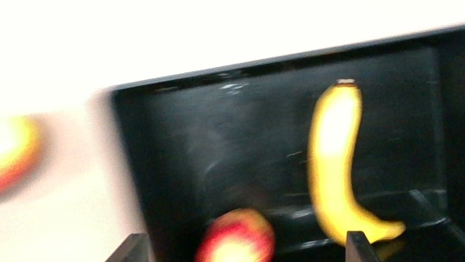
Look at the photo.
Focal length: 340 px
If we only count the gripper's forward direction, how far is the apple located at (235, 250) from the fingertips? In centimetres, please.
17.0 cm
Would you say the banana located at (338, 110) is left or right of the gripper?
Right
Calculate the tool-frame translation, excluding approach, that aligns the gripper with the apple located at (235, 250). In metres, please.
Left: 0.025 m, down: 0.093 m
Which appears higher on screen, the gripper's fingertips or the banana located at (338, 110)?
The banana located at (338, 110)
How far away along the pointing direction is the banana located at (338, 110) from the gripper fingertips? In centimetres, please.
18.8 cm
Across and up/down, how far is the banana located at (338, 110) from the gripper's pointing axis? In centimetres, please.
Right: 8.0 cm, up: 4.8 cm
